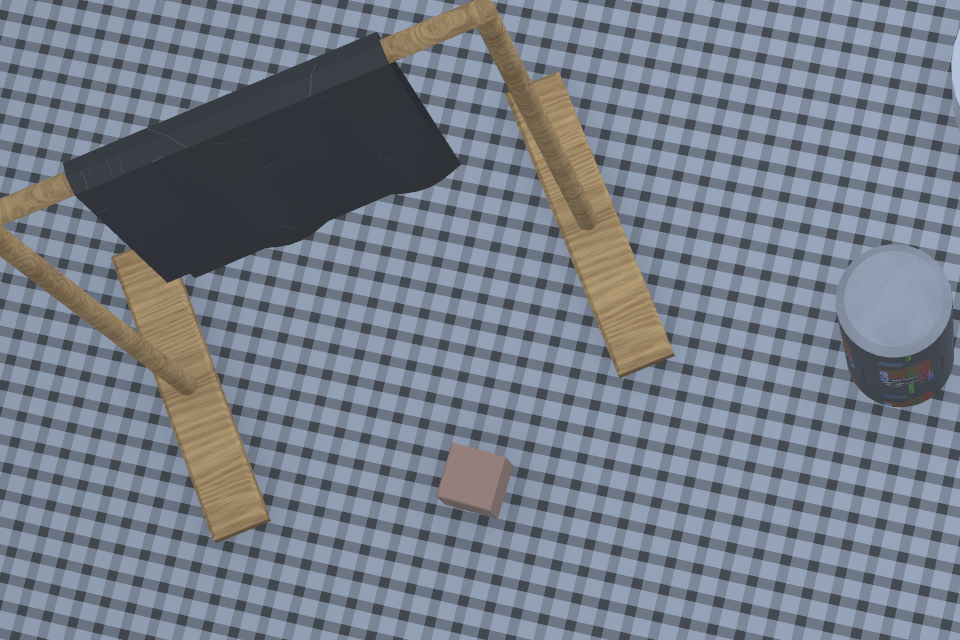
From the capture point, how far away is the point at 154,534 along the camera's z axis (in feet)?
5.231

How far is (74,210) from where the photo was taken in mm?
1638

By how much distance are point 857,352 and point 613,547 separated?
0.601 feet

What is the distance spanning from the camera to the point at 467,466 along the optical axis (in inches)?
60.94

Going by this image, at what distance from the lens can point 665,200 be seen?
1590 mm

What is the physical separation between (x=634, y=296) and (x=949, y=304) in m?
0.200

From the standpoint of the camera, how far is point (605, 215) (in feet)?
5.186

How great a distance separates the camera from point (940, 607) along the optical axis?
1.526 metres

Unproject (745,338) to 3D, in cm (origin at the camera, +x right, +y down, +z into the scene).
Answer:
(13.3, 0.9, 156.9)

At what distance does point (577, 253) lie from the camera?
62.16 inches

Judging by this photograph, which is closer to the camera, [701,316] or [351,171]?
[351,171]

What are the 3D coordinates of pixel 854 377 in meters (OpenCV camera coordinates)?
(0.184, 0.028, 1.532)

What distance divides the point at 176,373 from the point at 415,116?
0.982ft

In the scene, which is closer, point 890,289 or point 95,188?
point 95,188

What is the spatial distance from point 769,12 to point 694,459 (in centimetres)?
23.5

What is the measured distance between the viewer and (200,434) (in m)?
1.589

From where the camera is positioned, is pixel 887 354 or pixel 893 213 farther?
pixel 893 213
